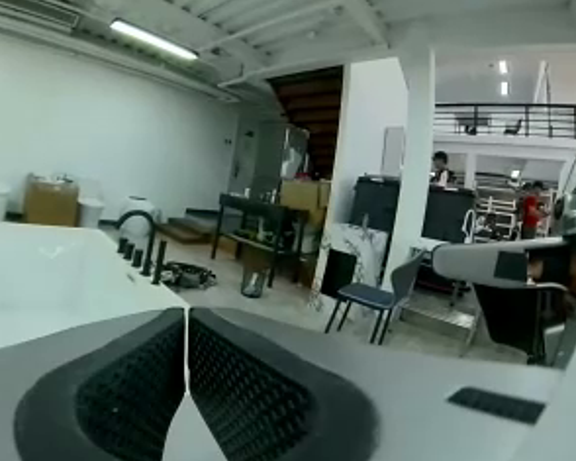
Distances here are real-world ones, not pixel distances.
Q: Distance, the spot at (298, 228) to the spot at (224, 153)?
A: It's about 284.1 centimeters.
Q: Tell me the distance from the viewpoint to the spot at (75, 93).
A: The spot at (75, 93) sits about 307.2 centimeters away.
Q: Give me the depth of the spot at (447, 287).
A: Roughly 293.0 centimeters.
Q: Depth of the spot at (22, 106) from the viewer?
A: Depth: 253.3 centimeters.
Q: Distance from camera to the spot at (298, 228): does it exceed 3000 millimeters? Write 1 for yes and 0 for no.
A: 1
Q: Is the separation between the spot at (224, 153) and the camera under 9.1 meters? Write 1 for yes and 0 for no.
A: 1
